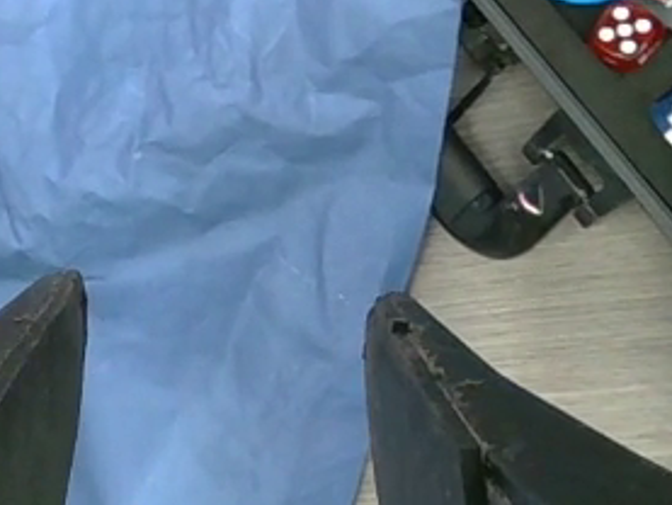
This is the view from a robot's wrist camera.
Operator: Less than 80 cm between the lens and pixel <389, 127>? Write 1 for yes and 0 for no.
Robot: 1
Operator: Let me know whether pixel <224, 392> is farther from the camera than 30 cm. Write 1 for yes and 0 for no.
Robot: 1
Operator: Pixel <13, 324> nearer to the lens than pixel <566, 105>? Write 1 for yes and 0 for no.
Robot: 1
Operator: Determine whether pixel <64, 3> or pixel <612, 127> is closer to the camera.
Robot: Pixel <612, 127>.
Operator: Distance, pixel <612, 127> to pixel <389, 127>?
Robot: Approx. 7.9 cm.
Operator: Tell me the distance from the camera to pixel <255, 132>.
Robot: Approx. 38.7 cm.
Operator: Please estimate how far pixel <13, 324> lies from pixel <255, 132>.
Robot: Approx. 27.1 cm.
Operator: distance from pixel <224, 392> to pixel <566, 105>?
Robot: Approx. 17.3 cm.
